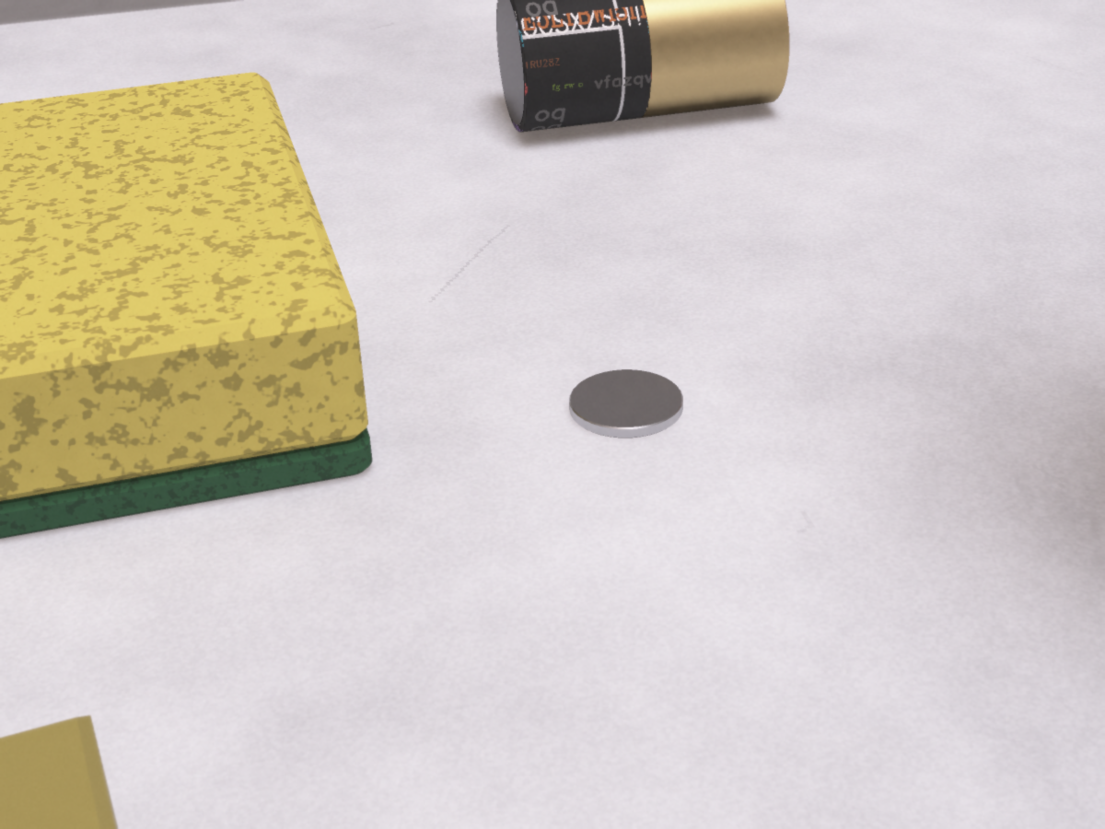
the coin at <626, 403> distance from the battery at <637, 58> = 11.8 cm
the spot at pixel <17, 748> or the coin at <626, 403> in front = the spot at pixel <17, 748>
farther object (the spot at pixel <184, 395> | the spot at pixel <669, 19>) = the spot at pixel <669, 19>
the battery at <637, 58> depth estimate = 35.8 cm
range offset the spot at pixel <98, 191> behind the spot at pixel <130, 390> = 4.4 cm
lens-to-spot at pixel <0, 388> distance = 23.1 cm
the spot at pixel <106, 222> depth value = 27.0 cm
true distance the spot at pixel <0, 388> to the spot at pixel <669, 19> = 18.4 cm
